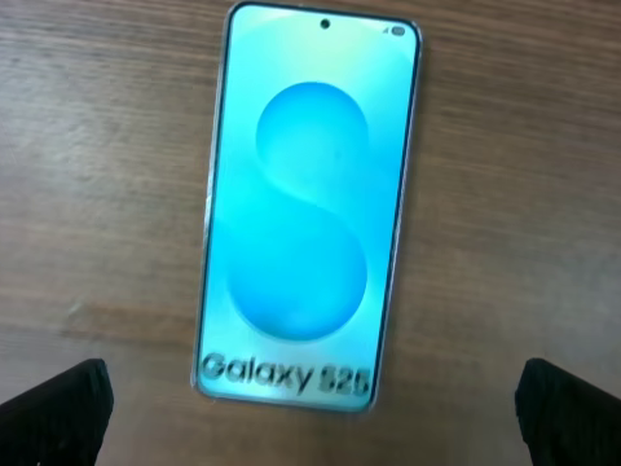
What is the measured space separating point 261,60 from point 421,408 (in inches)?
5.83

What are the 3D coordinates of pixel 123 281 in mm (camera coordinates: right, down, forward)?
(-72, 19, 163)

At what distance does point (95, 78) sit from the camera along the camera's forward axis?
158mm

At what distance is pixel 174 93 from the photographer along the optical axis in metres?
0.158

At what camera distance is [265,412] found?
16.8 centimetres

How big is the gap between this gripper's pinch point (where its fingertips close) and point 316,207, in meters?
0.073

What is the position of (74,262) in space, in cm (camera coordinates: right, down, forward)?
(-9.1, 1.1, 16.2)

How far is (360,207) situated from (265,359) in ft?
0.220

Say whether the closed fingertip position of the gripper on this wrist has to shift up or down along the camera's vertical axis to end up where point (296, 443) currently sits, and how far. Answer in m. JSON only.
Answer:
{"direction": "down", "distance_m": 0.051}

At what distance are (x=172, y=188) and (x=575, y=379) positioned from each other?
0.139 meters

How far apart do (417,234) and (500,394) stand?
2.93 inches

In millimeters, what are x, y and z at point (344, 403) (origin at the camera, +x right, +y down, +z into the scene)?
(13, 65, 160)

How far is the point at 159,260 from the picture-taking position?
0.534 feet

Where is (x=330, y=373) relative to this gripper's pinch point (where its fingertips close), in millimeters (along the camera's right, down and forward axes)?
(7, 19, 64)

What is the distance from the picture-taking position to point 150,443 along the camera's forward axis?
168 millimetres

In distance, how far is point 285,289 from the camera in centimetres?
15.7

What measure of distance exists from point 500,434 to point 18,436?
0.556 feet

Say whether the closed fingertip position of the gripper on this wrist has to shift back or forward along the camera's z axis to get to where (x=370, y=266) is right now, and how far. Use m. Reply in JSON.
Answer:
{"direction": "forward", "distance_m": 0.061}

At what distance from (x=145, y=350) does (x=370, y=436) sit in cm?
9.7

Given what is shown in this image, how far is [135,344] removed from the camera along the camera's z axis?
0.542ft

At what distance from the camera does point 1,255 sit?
6.38 inches

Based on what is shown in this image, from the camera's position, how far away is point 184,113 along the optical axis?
0.522 feet
